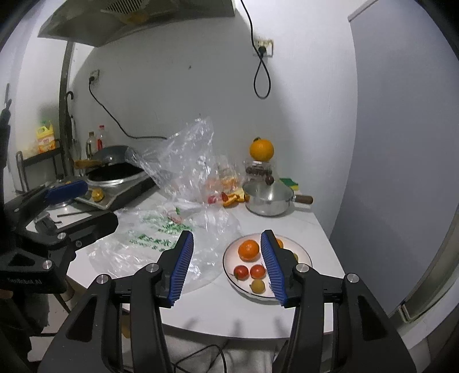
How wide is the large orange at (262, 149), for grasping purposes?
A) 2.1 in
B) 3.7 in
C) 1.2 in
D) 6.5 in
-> B
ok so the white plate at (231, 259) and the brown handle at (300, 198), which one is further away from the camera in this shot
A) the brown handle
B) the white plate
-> A
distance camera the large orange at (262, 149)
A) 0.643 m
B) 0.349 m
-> A
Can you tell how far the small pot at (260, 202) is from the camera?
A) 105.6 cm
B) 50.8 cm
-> B
